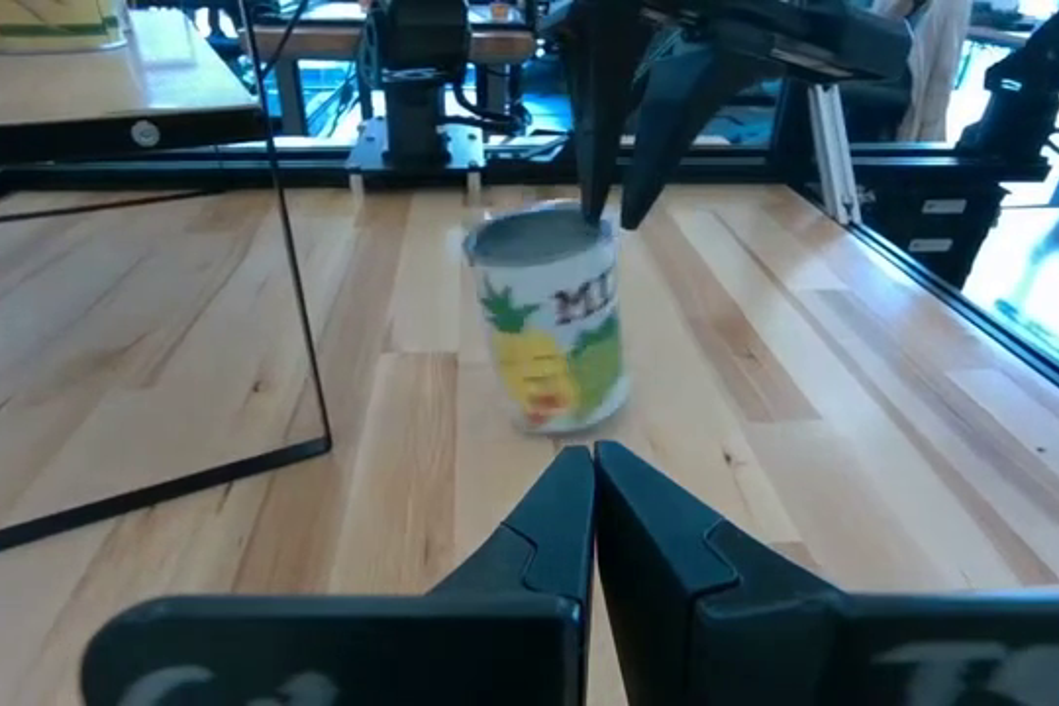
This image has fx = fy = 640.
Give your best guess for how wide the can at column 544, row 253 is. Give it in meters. 0.054
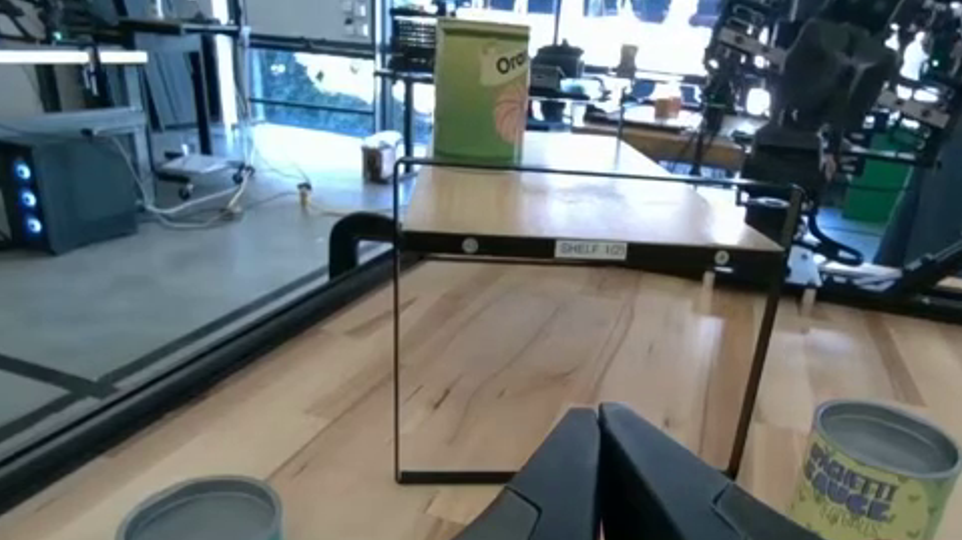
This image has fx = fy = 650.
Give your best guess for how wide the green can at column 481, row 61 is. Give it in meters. 0.061
